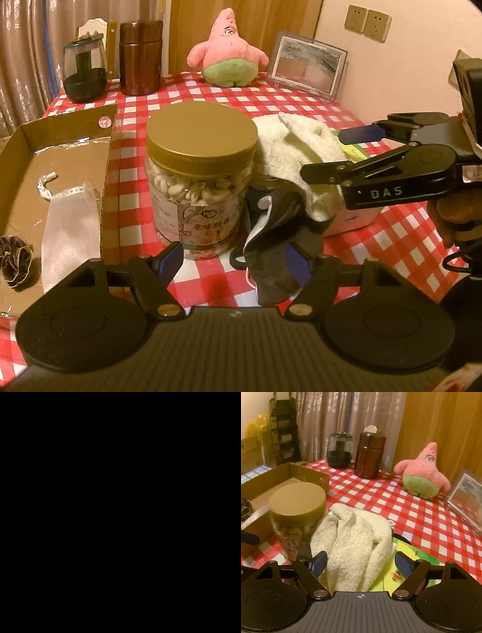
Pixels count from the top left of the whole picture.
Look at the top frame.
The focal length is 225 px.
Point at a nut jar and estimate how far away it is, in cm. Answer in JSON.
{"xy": [200, 180], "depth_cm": 16.4}
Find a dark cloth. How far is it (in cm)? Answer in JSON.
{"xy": [277, 241], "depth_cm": 22.7}
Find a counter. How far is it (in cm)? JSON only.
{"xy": [301, 100], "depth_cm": 57.2}
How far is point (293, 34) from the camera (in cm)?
52.8
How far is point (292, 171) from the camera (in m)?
0.19
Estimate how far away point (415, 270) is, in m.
0.23
